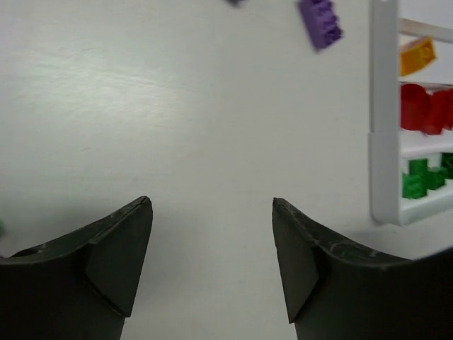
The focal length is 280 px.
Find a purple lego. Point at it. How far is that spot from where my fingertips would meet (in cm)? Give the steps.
Where the fingertips would meet: at (211, 204), depth ≈ 14.9 cm
Purple lego: at (320, 18), depth ≈ 31.3 cm
Forward = object depth - fingertip depth = 31.3 - 14.9 = 16.4 cm
Right of the fingertips ≈ 11.8 cm
Down from the fingertips ≈ -19.3 cm
Straight-line distance = sqrt(forward^2 + right^2 + down^2) = sqrt(16.4^2 + 11.8^2 + (-19.3)^2) = 27.9 cm
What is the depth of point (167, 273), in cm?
27.6
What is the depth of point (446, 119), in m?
0.443
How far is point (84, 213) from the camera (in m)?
0.237
